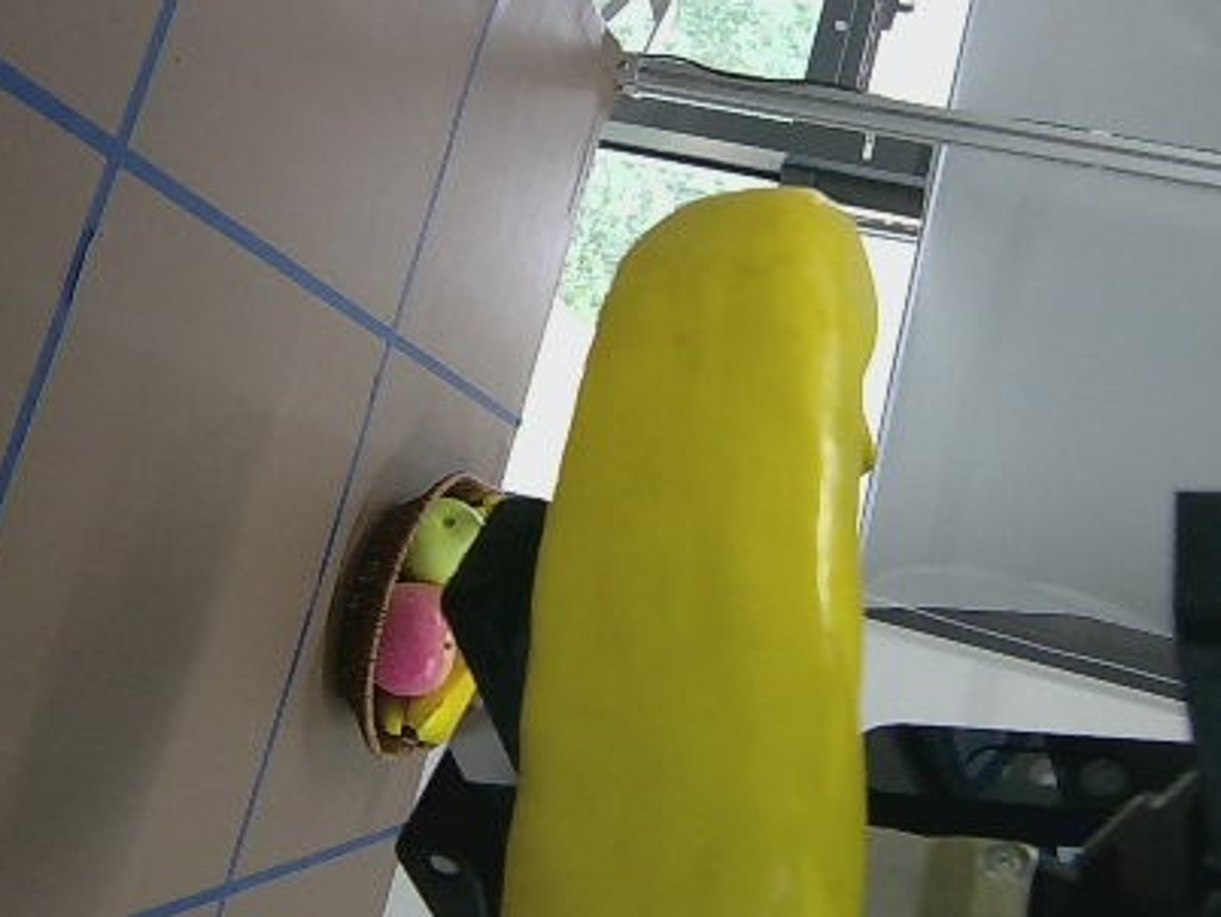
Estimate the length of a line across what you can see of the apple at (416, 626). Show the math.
True span ≈ 8.3 cm
Edge pixels: (416, 584), (416, 696)
Apparent span = 696 - 584 = 112 px
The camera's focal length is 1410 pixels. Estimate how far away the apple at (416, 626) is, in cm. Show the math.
Depth = focal length · true span / apparent span = 1410 · 8.3 / 112 = 104.5 cm
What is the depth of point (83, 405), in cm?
68.1
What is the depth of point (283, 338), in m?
0.873
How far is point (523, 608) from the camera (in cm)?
19.6
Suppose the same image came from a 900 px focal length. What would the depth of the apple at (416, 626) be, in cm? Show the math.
Depth = focal length · true span / apparent span = 900 · 8.3 / 112 = 66.7 cm
